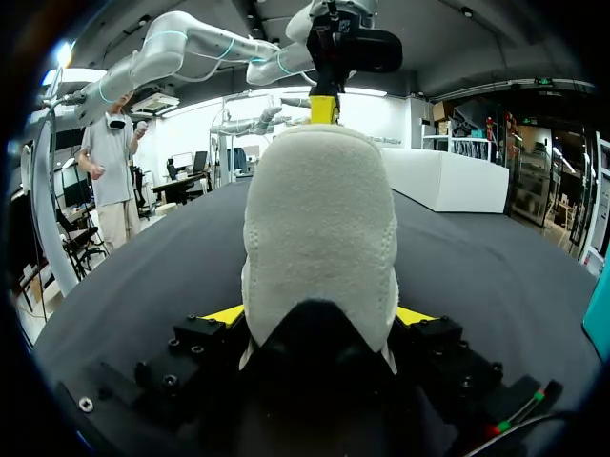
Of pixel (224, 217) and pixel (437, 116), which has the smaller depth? pixel (224, 217)
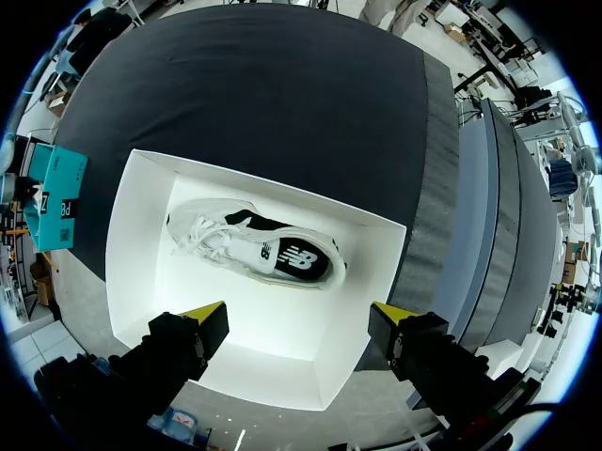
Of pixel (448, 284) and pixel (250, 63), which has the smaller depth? pixel (250, 63)
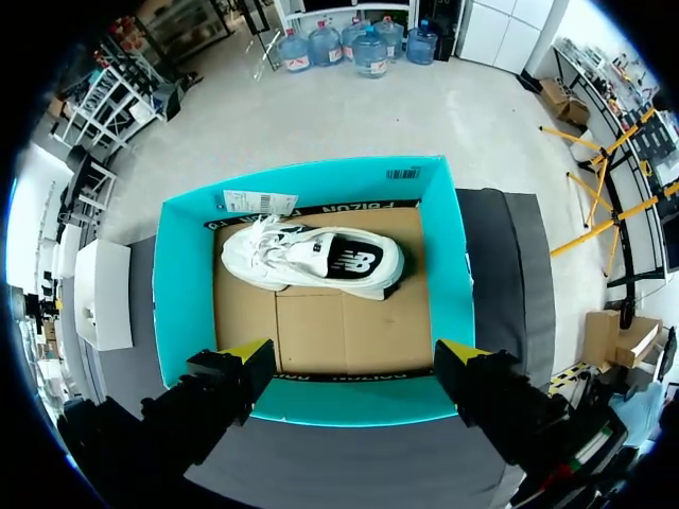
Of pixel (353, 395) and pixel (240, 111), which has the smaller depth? pixel (353, 395)
